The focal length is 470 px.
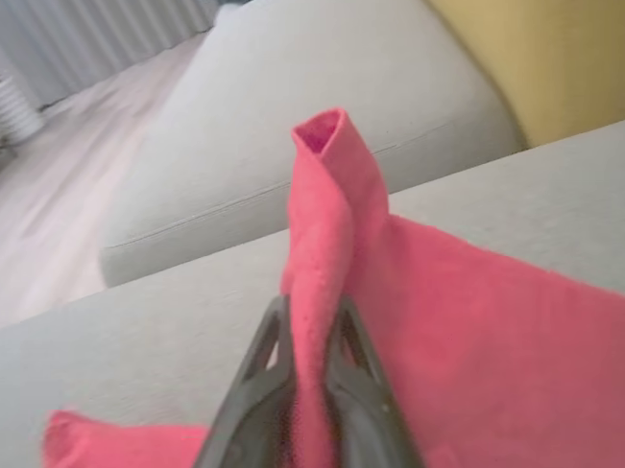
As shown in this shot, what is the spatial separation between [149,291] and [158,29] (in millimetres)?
3602

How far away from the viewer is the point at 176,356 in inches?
12.33

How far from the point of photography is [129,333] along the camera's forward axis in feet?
1.193

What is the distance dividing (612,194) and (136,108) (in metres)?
2.668

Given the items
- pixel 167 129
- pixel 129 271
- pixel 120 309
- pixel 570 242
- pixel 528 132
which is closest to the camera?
pixel 570 242

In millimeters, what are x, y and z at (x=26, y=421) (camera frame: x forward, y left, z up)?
(325, 206, -135)

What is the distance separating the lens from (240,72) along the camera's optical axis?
2.748 ft

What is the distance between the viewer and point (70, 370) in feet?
1.162

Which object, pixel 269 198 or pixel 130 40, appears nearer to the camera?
pixel 269 198

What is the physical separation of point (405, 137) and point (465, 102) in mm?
78

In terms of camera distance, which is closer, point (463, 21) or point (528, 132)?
point (528, 132)

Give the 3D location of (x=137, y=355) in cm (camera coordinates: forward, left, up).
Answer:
(33.3, 12.6, -8.8)

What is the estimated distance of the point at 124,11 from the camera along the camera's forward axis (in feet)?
11.324

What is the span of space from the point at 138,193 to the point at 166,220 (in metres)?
0.085

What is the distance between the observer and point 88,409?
30.5 centimetres

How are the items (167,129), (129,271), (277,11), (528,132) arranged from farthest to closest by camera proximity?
(277,11), (167,129), (129,271), (528,132)

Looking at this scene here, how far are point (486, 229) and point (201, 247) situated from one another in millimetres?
374

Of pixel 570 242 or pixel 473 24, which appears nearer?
pixel 570 242

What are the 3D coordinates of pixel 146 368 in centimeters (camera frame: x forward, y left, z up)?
(31.6, 11.4, -9.2)

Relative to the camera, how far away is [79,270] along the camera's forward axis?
1.368 metres

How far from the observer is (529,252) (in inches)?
10.40

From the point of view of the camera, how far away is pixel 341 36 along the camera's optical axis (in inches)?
30.55

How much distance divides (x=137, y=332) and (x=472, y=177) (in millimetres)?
282
